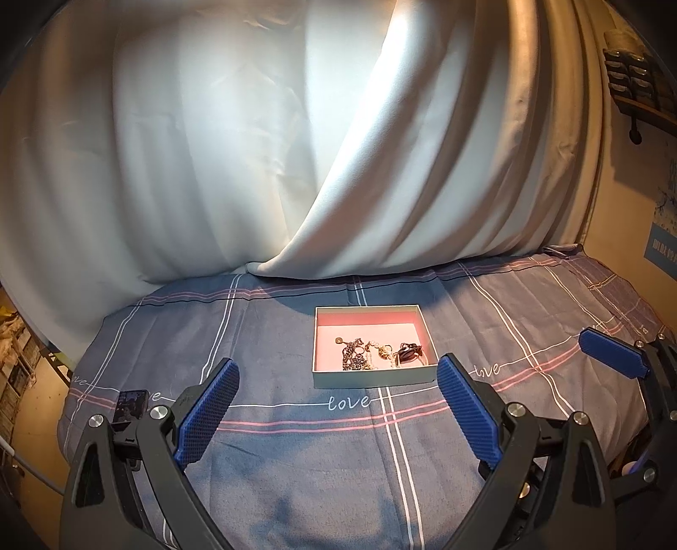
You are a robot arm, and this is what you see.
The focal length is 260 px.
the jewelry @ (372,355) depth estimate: 0.448 m.
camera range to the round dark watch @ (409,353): 0.427 m.
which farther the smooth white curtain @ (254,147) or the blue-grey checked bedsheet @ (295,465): The smooth white curtain.
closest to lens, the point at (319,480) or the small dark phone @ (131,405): The point at (319,480).
